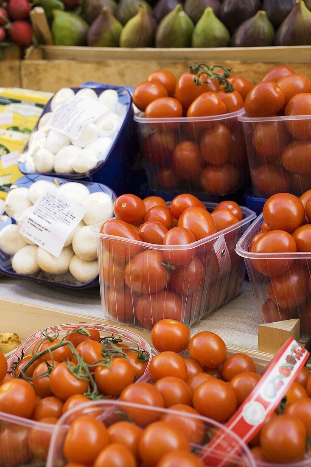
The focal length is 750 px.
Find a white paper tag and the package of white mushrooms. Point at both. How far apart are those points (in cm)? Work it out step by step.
White paper tag: at (51, 221), depth ≈ 86.6 cm
Package of white mushrooms: at (78, 132), depth ≈ 91.6 cm
Offset across the image ≈ 11.2 cm
Depth offset = 91.6 - 86.6 = 5.0 cm
Total distance = √(offset across the image² + depth offset²) = √(11.2² + 5.0²) = 12.3 cm
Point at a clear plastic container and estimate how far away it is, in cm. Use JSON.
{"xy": [169, 275], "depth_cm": 76.1}
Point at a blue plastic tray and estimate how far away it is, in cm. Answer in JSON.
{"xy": [116, 153], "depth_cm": 92.2}
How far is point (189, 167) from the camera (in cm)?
89.4
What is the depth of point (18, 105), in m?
1.046
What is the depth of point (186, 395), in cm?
63.7
